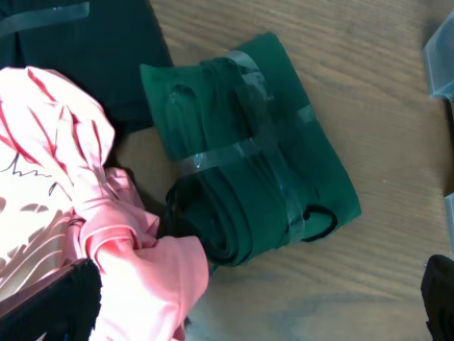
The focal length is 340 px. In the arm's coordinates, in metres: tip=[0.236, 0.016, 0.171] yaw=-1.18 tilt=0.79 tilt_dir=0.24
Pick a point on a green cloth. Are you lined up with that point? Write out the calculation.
Green cloth: at (238, 200)
Going straight down, the gripper lands at: (219, 270)
Error right in the picture ≈ 0.011 m
Error up in the picture ≈ 0.047 m
Picture right, in the arm's axes = (cos(yaw), sin(yaw)) = (cos(-1.18), sin(-1.18)) = (0.381, -0.925)
Picture up, in the arm's axes = (-sin(yaw), cos(yaw)) = (0.925, 0.381)
Move = error right × picture right + error up × picture up = 0.011 × (0.381, -0.925) + 0.047 × (0.925, 0.381) = (0.048, 0.008) m
New position = tip + move = (0.236, 0.016) + (0.048, 0.008) = (0.284, 0.024) m
Length of the move = √(0.048² + 0.008²) = 0.049 m
Lined up (within 0.02 m)? 0.049 ≥ 0.02, so no
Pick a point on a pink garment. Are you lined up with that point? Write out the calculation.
Pink garment: at (26, 208)
Going straight down, the gripper lands at: (219, 270)
Error right in the picture ≈ -0.130 m
Error up in the picture ≈ 0.037 m
Picture right, in the arm's axes = (cos(yaw), sin(yaw)) = (cos(-1.18), sin(-1.18)) = (0.381, -0.925)
Picture up, in the arm's axes = (-sin(yaw), cos(yaw)) = (0.925, 0.381)
Move = error right × picture right + error up × picture up = -0.130 × (0.381, -0.925) + 0.037 × (0.925, 0.381) = (-0.015, 0.134) m
New position = tip + move = (0.236, 0.016) + (-0.015, 0.134) = (0.221, 0.150) m
Length of the move = √((-0.015)² + 0.134²) = 0.135 m
Lined up (within 0.02 m)? 0.135 ≥ 0.02, so no
